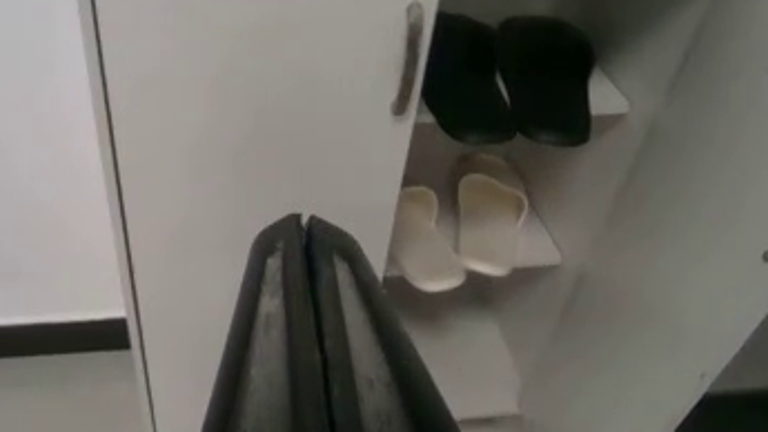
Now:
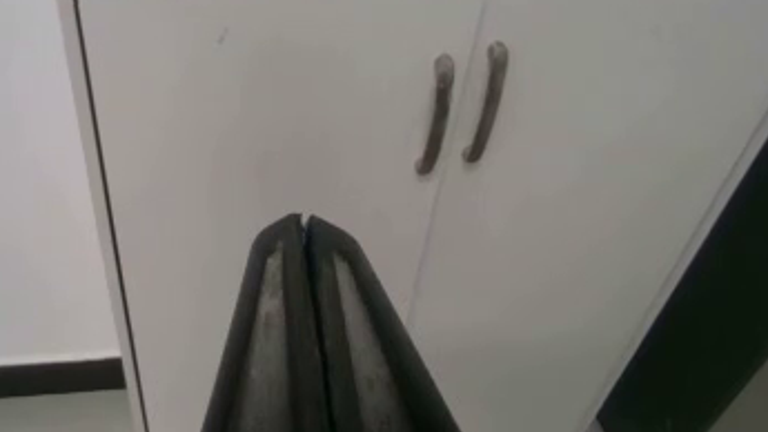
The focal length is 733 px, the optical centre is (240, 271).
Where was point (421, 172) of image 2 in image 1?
[396, 113]
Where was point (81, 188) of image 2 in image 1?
[85, 149]
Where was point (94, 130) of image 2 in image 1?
[102, 68]
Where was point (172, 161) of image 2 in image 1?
[171, 100]
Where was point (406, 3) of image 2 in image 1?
out of view
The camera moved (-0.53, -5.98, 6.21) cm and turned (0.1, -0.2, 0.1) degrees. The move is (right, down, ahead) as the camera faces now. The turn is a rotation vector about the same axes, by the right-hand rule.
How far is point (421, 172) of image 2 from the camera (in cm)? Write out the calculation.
In image 1: (396, 113)
Lens distortion: small
With the camera's turn undone = (396, 113) rotated by (-0.1, 0.2, -0.1) degrees = (398, 114)
Disparity in y = 114 - 172 = -58 px
Pixels from centre = 114 - 271 = -157 px
Depth = (focal length * move down - pixels from centre * move ahead) / disparity = (733 * (-5.98) - (-157) * 6.21) / (-58) = (-4383.34 - (-974.97)) / (-58) = -3408.37 / (-58) = 58.8 cm
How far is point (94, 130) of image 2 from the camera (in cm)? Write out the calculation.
In image 1: (102, 68)
Lens distortion: small
With the camera's turn undone = (102, 68) rotated by (-0.1, 0.2, -0.1) degrees = (104, 70)
Disparity in y = 70 - 130 = -60 px
Pixels from centre = 70 - 271 = -201 px
Depth = (focal length * move down - pixels from centre * move ahead) / disparity = (733 * (-5.98) - (-201) * 6.21) / (-60) = (-4383.34 - (-1248.21)) / (-60) = -3135.13 / (-60) = 52.3 cm
